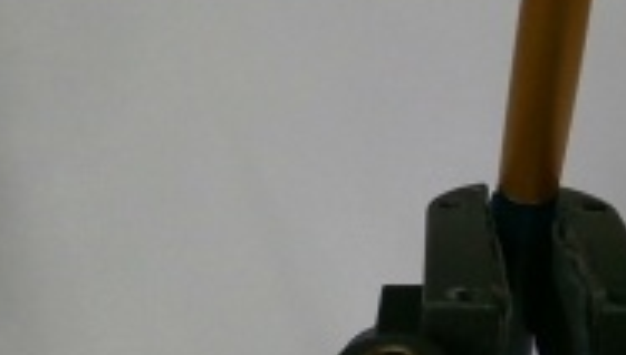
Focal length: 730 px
Q1. what depth is the surface at (102, 309) at
A1. 0.281 meters

Q2. Please tell me the depth of the surface at (232, 21) as seen from the camera.
A2. 0.335 meters

Q3. What's the depth to the surface at (540, 199)?
A3. 0.090 meters

Q4. What is the depth value of the surface at (410, 118)?
A4. 0.284 meters

Q5. distance from the surface at (410, 118) to the surface at (450, 68)?
A5. 0.028 meters

Q6. Tell me the distance between the surface at (102, 309) and the surface at (540, 199).
A6. 0.222 meters

Q7. Estimate how far from the lens the surface at (41, 212) is.
A7. 0.311 meters

